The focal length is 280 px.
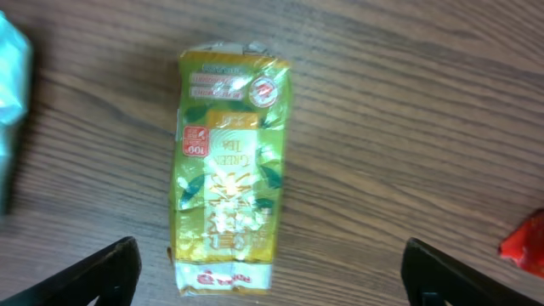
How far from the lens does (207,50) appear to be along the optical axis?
128mm

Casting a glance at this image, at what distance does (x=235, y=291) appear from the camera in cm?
15.2

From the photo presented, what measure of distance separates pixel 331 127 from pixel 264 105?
3.01 inches

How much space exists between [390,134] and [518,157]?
0.125m

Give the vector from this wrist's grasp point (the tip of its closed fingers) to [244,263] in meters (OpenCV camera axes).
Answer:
(-0.013, 0.025, 0.052)

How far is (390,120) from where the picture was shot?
19.5cm

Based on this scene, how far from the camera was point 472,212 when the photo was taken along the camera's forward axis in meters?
0.229

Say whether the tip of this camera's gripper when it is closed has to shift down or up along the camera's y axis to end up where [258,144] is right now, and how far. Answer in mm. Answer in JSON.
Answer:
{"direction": "up", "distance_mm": 38}

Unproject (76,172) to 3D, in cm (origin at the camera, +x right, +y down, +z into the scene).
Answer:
(-11.3, 1.2, 16.0)

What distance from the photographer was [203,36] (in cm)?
15.8

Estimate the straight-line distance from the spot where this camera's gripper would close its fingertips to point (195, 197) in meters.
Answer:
0.053

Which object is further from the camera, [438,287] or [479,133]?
[479,133]

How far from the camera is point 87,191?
16.4 centimetres

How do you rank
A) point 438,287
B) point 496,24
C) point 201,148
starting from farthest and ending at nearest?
point 496,24 > point 201,148 > point 438,287

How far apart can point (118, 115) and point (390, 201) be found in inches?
7.71

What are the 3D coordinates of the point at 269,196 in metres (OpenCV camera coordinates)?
(0.000, 0.023, 0.140)

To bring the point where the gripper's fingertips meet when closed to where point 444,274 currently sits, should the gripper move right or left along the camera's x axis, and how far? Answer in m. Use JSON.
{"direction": "right", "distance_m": 0.047}

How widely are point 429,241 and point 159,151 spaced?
0.221m

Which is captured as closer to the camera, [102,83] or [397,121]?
[102,83]

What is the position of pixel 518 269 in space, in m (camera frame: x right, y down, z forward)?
(0.232, 0.109, 0.255)

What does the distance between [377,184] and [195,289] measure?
0.142m

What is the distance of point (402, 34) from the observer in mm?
183

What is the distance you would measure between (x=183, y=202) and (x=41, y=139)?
94 mm

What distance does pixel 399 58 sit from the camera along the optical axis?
186 mm

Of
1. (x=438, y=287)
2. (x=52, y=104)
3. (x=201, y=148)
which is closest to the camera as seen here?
(x=438, y=287)

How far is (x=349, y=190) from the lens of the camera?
7.89 inches

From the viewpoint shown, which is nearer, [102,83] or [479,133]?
[102,83]
